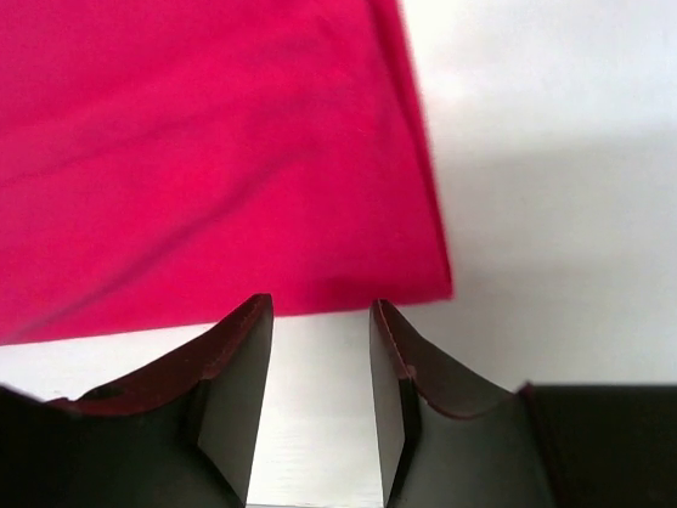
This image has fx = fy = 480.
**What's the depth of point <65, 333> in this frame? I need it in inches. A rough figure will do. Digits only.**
9

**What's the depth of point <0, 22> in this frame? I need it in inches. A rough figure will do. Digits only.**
7

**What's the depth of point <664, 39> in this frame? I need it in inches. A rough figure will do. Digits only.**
6

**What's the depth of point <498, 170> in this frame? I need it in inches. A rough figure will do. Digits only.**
6

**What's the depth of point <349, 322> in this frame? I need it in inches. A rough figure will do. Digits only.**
8

